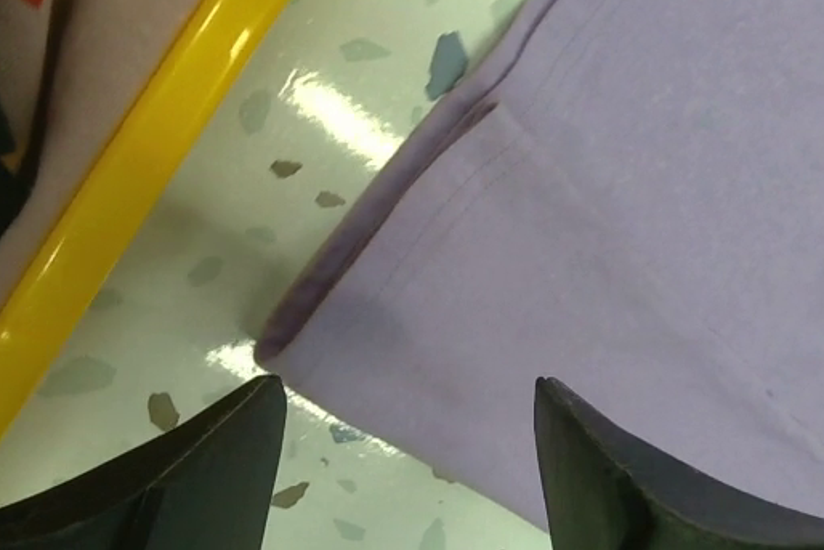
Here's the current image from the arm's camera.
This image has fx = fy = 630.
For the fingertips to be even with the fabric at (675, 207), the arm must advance 10.5 cm.
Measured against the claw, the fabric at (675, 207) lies right.
